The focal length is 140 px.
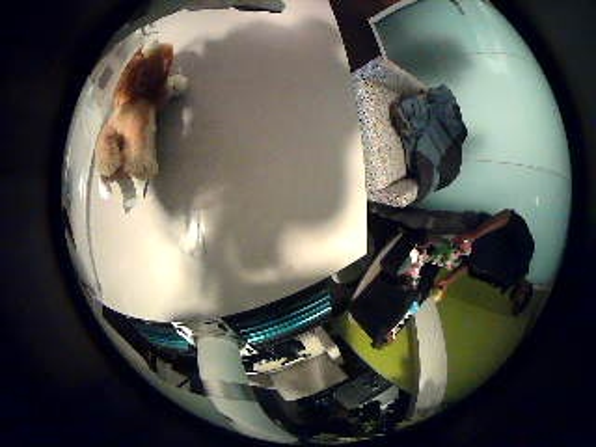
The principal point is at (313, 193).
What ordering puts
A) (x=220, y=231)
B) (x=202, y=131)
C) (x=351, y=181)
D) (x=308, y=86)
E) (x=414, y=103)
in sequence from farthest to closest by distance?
1. (x=414, y=103)
2. (x=351, y=181)
3. (x=308, y=86)
4. (x=220, y=231)
5. (x=202, y=131)

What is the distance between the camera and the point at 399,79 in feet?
2.114

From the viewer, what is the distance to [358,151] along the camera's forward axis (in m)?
0.223

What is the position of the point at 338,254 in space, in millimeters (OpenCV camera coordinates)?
(38, 112, 228)

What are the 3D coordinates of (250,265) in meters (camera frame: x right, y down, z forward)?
(-0.085, 0.099, 0.158)

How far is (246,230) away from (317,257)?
0.384 ft

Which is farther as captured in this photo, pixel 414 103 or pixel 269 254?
pixel 414 103

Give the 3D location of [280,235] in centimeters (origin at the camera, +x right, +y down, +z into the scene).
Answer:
(-4.7, 6.0, 17.4)

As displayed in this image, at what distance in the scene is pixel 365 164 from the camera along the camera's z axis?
80.3cm

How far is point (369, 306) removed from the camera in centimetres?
65.1

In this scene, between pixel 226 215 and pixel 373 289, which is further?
pixel 373 289

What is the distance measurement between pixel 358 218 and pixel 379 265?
0.821m

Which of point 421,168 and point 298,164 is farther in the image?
point 421,168

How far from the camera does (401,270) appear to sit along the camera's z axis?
715 millimetres

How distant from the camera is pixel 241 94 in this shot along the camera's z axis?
130mm

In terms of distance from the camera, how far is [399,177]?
2.862ft

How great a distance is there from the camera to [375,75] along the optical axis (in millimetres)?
620

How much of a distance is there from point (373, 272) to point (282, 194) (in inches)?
36.97

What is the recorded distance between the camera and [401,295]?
1.978 feet

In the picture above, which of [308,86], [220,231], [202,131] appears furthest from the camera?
[308,86]

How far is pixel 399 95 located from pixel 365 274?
1.280m

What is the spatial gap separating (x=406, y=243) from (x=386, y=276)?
269 millimetres

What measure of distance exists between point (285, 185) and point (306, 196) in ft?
0.106
